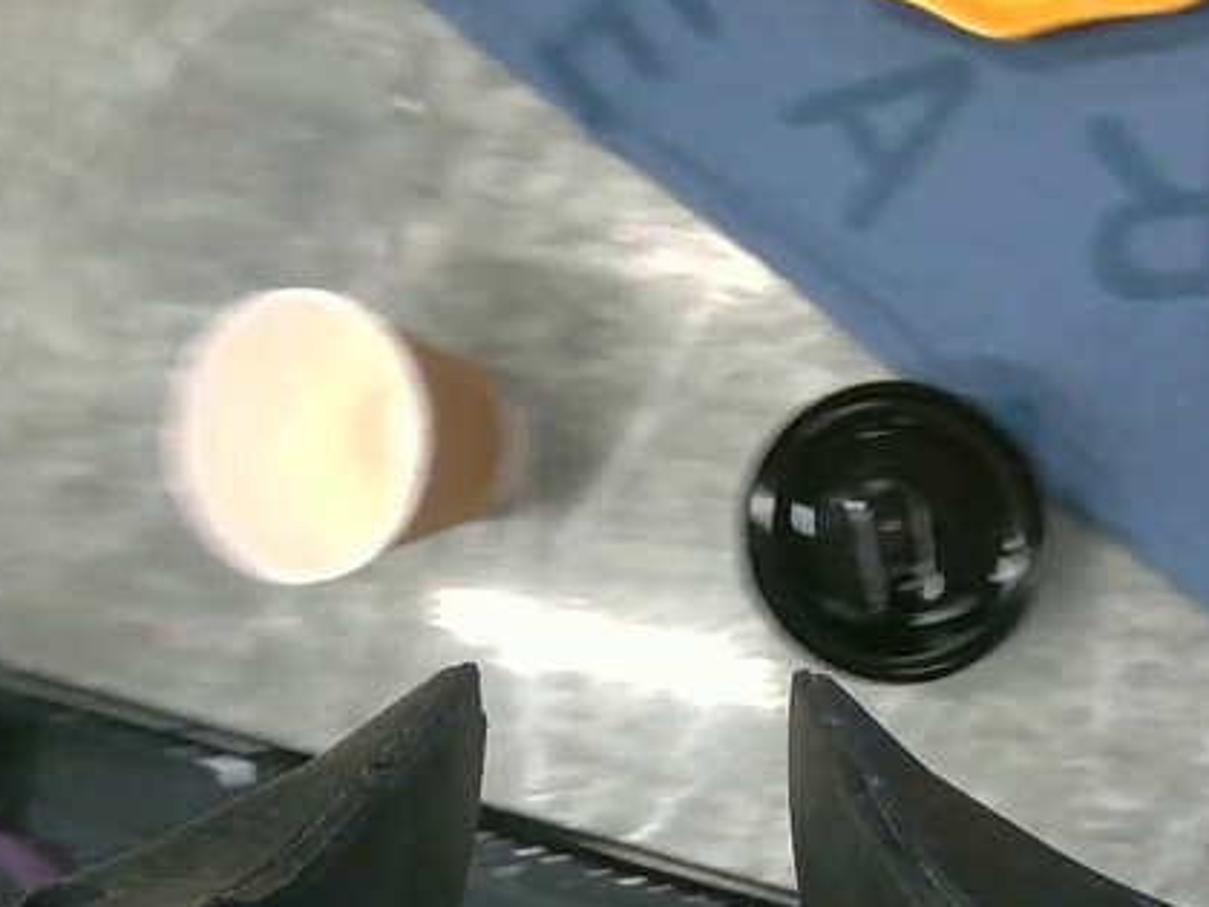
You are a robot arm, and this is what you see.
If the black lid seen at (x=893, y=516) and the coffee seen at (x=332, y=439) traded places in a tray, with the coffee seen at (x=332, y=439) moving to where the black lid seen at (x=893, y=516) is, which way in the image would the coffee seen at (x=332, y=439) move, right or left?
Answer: Right
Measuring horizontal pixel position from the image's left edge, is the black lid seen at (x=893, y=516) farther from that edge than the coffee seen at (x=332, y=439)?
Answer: Yes
